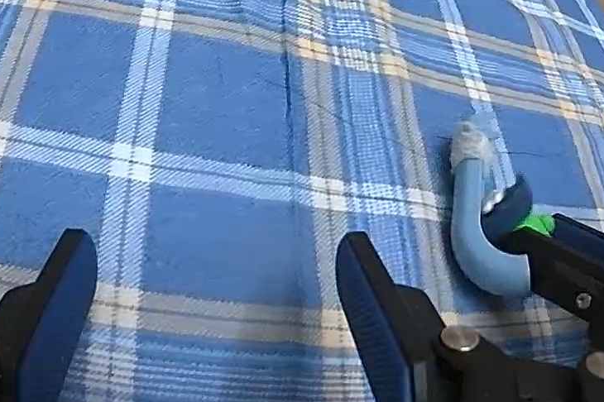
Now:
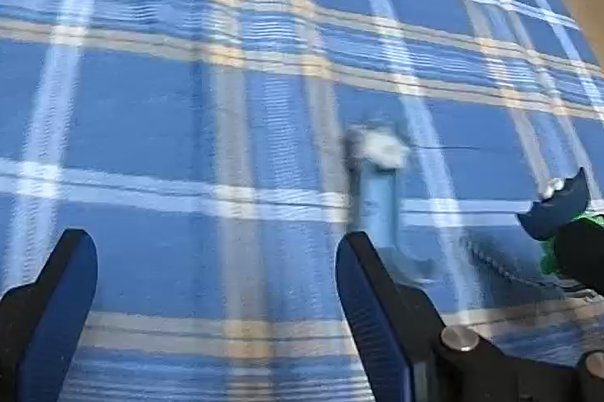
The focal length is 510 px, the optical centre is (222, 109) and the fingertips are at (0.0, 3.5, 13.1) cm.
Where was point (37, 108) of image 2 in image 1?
[128, 90]
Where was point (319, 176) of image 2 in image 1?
[403, 173]
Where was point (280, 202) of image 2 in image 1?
[368, 195]
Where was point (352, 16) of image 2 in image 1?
[424, 20]
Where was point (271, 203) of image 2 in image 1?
[361, 197]
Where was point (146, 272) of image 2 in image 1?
[242, 259]
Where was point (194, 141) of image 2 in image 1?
[287, 131]
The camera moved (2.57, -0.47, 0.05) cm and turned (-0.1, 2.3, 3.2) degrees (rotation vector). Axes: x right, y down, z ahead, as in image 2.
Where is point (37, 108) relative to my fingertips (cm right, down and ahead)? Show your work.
In image 1: (128, 90)
Lens distortion: too large to triangulate
Depth by eye ≈ 17.3 cm
Right of the camera ≈ -6.6 cm
Down from the camera ≈ 0.0 cm
From the fingertips = (right, down, depth) - fingertips = (-6.6, 0.0, 17.3) - (0.0, 3.5, 13.1) = (-6.6, -3.5, 4.2) cm
Would closing now pinch that exact spot? no
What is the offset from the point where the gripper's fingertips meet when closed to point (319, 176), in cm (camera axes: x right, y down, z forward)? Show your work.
In image 1: (403, 173)
Lens distortion: too large to triangulate
Depth by eye ≈ 18.1 cm
Right of the camera = (x - centre x) · depth / focal length = (319 - 222) · 18.1 / 510 = 3.4 cm
Down from the camera = (y - centre y) · depth / focal length = (176 - 109) · 18.1 / 510 = 2.4 cm
From the fingertips = (right, down, depth) - fingertips = (3.4, 2.4, 18.1) - (0.0, 3.5, 13.1) = (3.4, -1.1, 5.0) cm
Would closing now pinch that exact spot? no
